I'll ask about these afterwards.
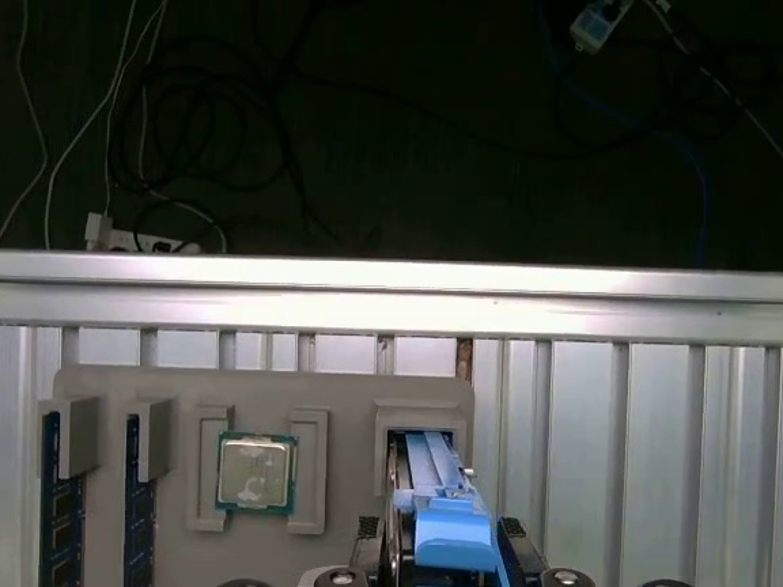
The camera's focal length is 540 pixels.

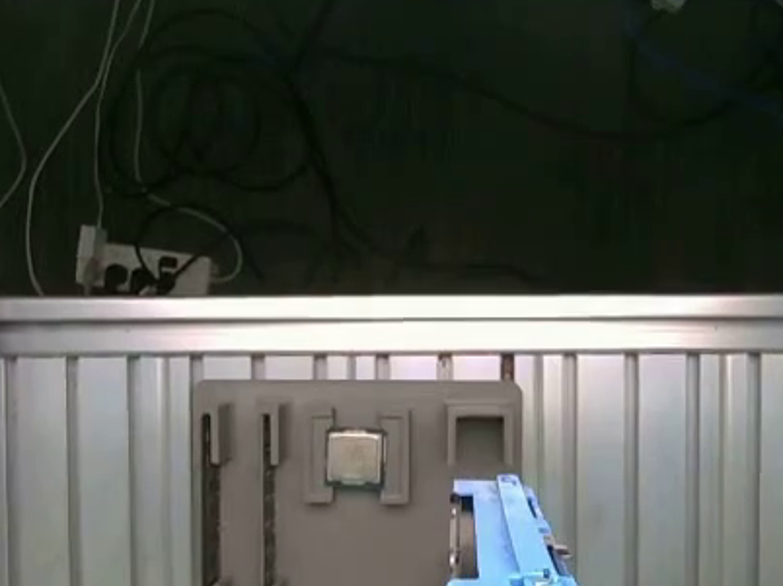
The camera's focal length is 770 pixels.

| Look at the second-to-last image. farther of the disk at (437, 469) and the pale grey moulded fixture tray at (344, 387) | the pale grey moulded fixture tray |
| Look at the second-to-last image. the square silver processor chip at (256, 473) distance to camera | 25 cm |
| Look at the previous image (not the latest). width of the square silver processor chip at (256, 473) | 4 cm |
